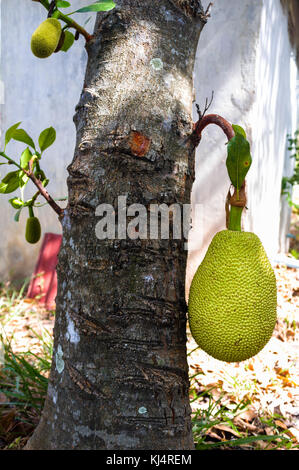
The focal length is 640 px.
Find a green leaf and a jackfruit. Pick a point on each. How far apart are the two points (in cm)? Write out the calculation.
Green leaf: pixel (238, 159), depth ~ 138.6 cm
Jackfruit: pixel (233, 297), depth ~ 139.3 cm
Gap in the image plane ~ 30.0 cm
Depth gap = 139.3 - 138.6 = 0.7 cm
Straight-line distance = sqrt(gap in the image plane**2 + depth gap**2) = sqrt(30.0**2 + 0.7**2) = 30.0 cm
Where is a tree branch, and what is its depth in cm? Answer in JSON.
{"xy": [43, 191], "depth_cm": 159.9}
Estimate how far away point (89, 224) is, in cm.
145.2
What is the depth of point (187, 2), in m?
1.51
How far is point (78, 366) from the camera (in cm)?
144.8
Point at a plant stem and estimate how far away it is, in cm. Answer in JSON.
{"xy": [212, 121], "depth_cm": 147.9}
